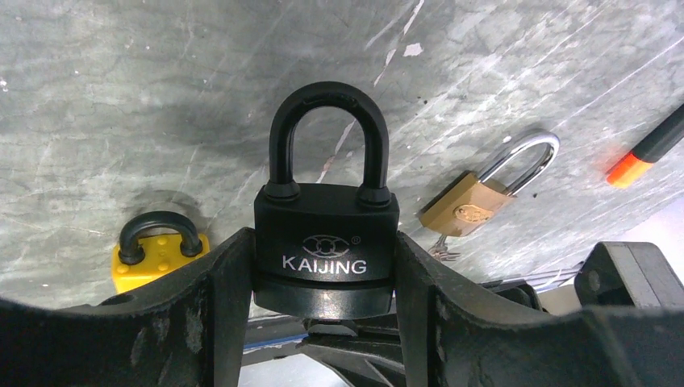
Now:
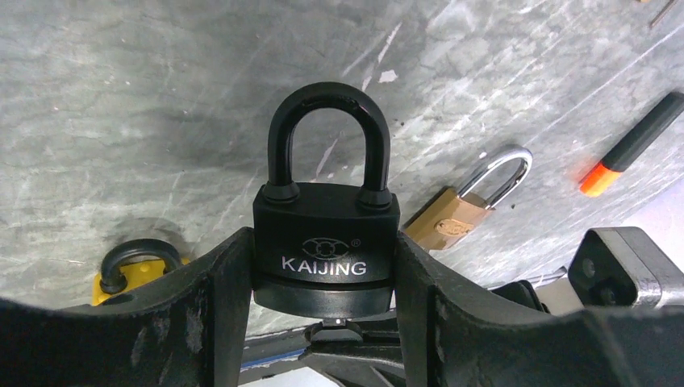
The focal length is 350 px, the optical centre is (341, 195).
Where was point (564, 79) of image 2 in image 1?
[599, 59]
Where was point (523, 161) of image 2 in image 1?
[550, 147]
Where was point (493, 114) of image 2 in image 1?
[520, 95]
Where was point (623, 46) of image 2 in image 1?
[667, 24]
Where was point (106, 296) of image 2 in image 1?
[124, 267]
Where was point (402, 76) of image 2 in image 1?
[427, 51]
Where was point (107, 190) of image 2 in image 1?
[126, 160]
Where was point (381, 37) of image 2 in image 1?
[408, 6]
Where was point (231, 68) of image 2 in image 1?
[252, 36]
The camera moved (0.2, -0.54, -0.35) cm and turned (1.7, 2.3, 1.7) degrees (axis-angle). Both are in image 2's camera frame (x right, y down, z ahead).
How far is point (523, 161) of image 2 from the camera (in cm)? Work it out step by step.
In image 1: (550, 147)
Lens distortion: small
With the camera's turn undone = (550, 147) rotated by (-1.7, -2.3, -1.7) degrees = (529, 153)
Parallax in y = 153 - 161 = -8 px, too small to triangulate
Estimated depth ≈ 25.3 cm
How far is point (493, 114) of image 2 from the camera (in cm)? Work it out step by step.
In image 1: (520, 95)
Lens distortion: small
With the camera's turn undone = (520, 95) rotated by (-1.7, -2.3, -1.7) degrees = (498, 103)
Parallax in y = 103 - 114 = -11 px
Pixels from centre = 103 - 195 = -92 px
Depth = (focal length * move down - pixels from centre * move ahead) / parallax = (350 * (-0.54) - (-92) * (-0.35)) / (-11) = (-189 - 32.2) / (-11) = -221.2 / (-11) = 20.1 cm
